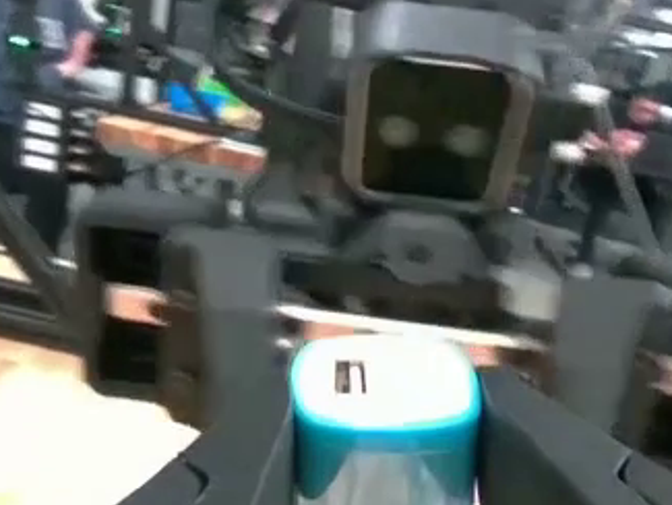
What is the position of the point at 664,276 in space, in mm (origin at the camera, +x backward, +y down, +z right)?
(-164, 6, 80)

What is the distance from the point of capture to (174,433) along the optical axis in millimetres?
474

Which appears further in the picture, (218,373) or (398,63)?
(398,63)

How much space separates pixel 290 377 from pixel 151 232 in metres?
0.087

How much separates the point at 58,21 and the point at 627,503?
188.0 cm

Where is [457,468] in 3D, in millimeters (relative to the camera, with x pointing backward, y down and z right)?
(-97, 32, 18)

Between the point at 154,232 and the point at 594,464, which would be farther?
the point at 154,232

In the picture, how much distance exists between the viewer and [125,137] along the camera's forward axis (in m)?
1.557

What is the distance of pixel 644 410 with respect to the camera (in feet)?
0.505

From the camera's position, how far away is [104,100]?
1668mm

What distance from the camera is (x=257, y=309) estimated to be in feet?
0.504

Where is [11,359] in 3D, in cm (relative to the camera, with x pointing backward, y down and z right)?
(-52.1, 8.4, -25.5)

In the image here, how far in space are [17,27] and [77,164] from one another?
34.3cm

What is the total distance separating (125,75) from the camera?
1.711 meters

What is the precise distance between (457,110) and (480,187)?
2.4 cm

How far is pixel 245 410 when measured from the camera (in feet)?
0.287

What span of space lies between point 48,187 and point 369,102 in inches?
66.62

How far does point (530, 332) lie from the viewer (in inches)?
6.77

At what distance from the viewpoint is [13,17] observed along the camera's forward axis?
5.351 ft

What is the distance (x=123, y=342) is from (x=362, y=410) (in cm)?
11.5

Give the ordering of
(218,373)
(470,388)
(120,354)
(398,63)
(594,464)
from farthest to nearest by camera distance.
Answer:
1. (120,354)
2. (398,63)
3. (218,373)
4. (470,388)
5. (594,464)

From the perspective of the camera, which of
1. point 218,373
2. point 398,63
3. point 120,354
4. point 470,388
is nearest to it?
point 470,388

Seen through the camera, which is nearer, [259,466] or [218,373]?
[259,466]
